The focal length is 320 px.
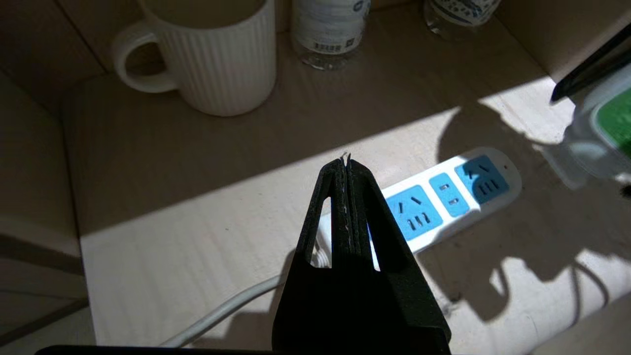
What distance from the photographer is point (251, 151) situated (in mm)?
290

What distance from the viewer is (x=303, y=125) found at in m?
0.31

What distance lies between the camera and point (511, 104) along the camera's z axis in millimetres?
340

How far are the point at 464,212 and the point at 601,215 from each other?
0.438ft

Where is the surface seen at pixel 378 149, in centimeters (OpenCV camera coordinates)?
(5.9, -3.3, 30.4)

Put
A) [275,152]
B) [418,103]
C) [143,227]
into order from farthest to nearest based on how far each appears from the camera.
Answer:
1. [418,103]
2. [275,152]
3. [143,227]

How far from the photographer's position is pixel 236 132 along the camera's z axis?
0.30 m

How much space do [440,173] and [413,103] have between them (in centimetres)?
8.8

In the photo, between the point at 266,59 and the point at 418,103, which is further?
the point at 418,103

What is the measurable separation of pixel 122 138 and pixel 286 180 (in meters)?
0.15

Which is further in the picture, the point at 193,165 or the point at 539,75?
the point at 539,75

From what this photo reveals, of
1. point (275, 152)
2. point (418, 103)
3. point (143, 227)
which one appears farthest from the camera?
point (418, 103)

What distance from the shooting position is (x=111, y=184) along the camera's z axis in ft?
0.86

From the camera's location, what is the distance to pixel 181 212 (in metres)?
0.26

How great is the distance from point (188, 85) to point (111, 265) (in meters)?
0.15

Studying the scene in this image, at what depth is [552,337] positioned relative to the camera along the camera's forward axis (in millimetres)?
249

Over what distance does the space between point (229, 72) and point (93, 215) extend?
0.15m

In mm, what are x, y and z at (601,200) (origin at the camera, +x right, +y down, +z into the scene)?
(266, 15, 297)

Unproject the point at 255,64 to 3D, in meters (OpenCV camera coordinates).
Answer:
(-0.048, -0.096, 0.257)

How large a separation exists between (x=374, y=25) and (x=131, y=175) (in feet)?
1.00

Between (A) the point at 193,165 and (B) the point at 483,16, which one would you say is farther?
(B) the point at 483,16

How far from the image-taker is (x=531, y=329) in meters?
0.25

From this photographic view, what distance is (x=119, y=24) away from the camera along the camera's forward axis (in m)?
0.26
